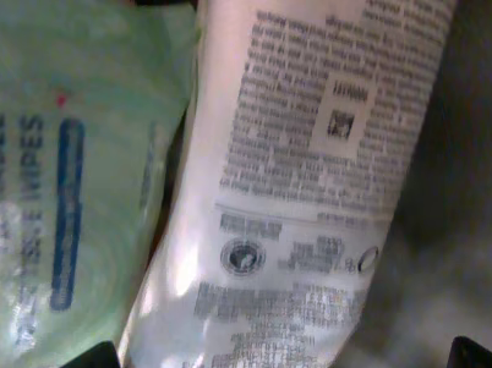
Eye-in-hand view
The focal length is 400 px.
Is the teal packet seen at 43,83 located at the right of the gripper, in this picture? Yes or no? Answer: No
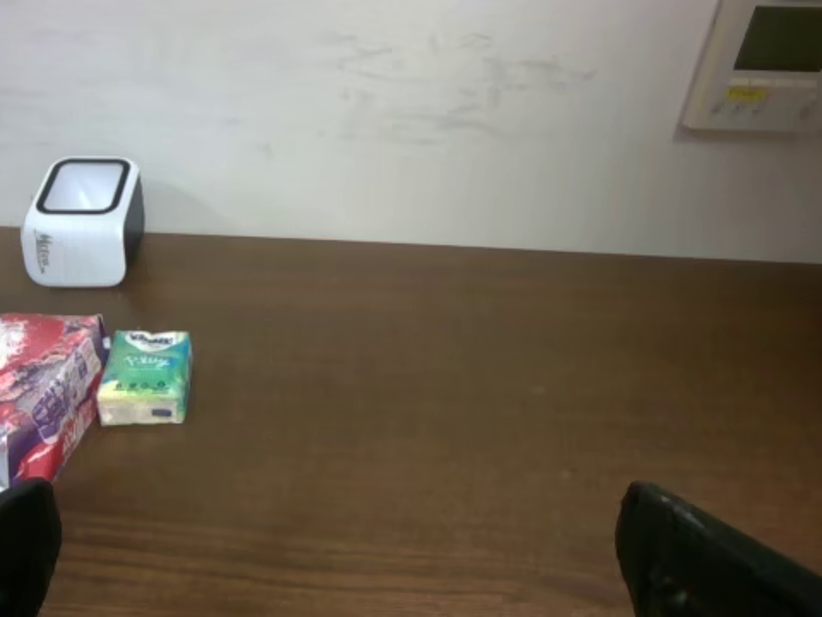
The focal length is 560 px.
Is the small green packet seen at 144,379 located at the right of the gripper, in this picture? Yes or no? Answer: No
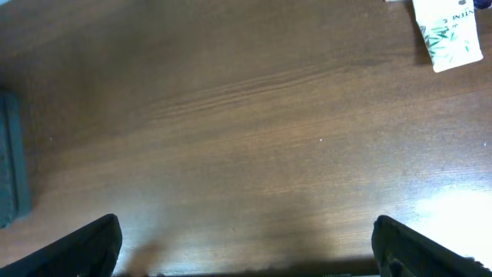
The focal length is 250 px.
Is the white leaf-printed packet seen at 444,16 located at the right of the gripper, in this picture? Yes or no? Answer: Yes
